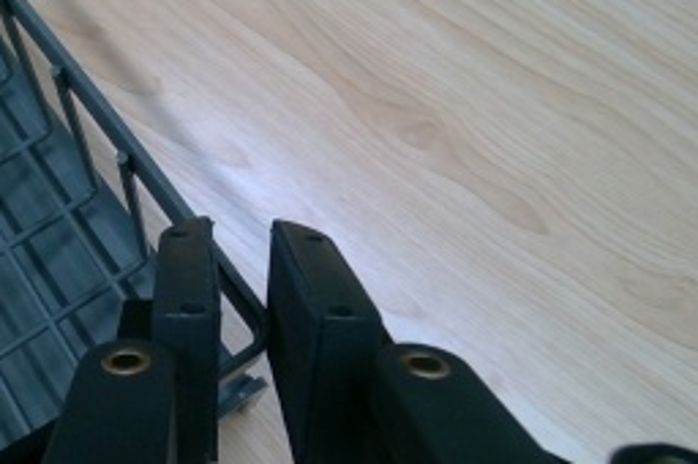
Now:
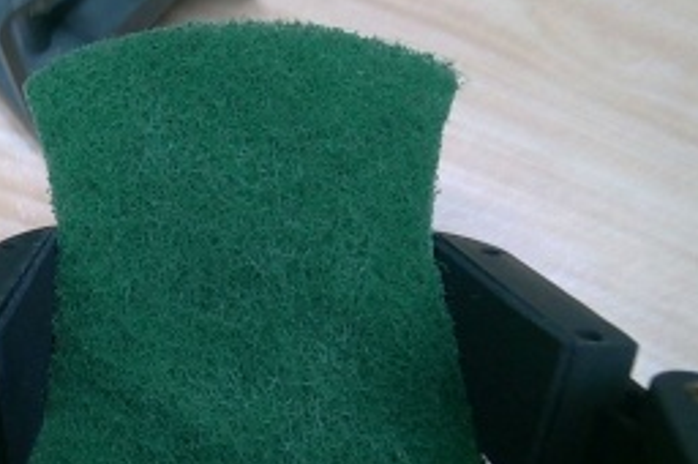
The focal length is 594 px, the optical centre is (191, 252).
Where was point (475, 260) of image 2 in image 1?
on the gripper
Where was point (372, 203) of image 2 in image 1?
out of view
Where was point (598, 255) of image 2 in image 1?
out of view
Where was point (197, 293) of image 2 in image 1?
out of view
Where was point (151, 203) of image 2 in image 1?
out of view
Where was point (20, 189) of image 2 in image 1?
out of view
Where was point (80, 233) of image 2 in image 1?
out of view
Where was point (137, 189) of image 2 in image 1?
out of view
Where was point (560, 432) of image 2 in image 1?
on the gripper
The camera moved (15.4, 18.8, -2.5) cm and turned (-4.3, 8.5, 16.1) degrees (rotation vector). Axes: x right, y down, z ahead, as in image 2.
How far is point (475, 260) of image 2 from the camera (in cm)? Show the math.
In image 1: it moves with the camera, so can't triangulate
Depth ≈ 8.8 cm
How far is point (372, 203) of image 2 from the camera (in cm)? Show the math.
In image 1: out of view, so can't triangulate
Depth ≈ 9.0 cm
